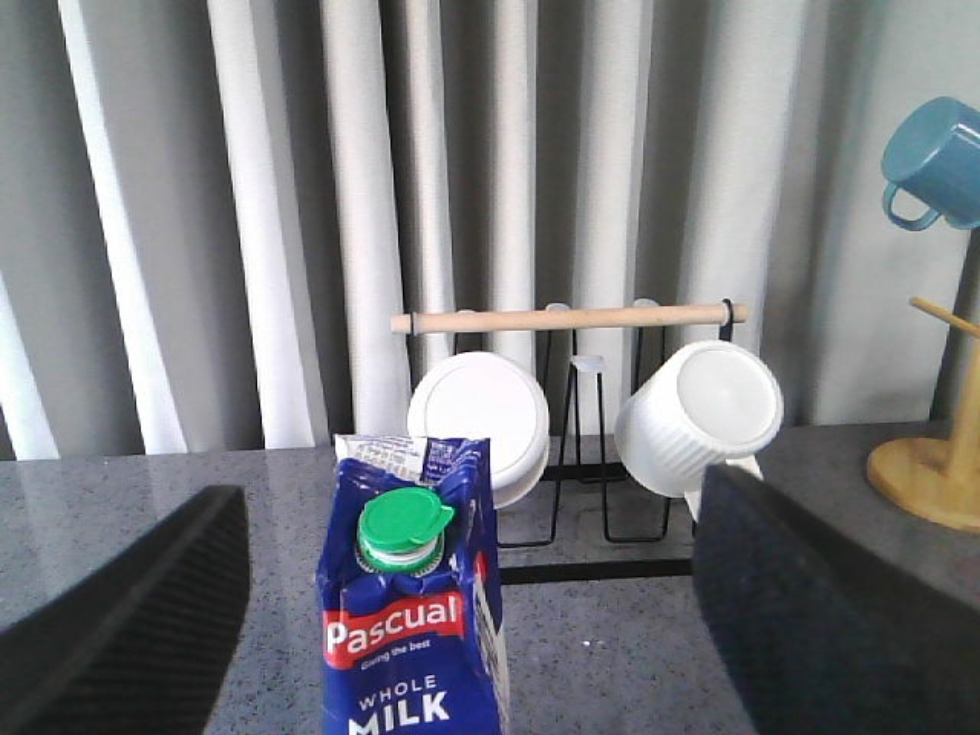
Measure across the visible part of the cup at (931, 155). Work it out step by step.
Physical span ≈ 8.9 cm
Edge pixels: (931, 100), (931, 224)
Span in the image = 224 − 100 = 124 px
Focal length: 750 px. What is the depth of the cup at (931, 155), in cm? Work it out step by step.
Distance = focal length × physical span ÷ span in the image = 750 × 8.9 ÷ 124 = 53.8 cm
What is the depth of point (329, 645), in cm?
25.4
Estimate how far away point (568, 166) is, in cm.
64.4
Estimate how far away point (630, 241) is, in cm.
64.3
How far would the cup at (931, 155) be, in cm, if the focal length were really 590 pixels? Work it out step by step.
Distance = focal length × physical span ÷ span in the image = 590 × 8.9 ÷ 124 = 42.3 cm
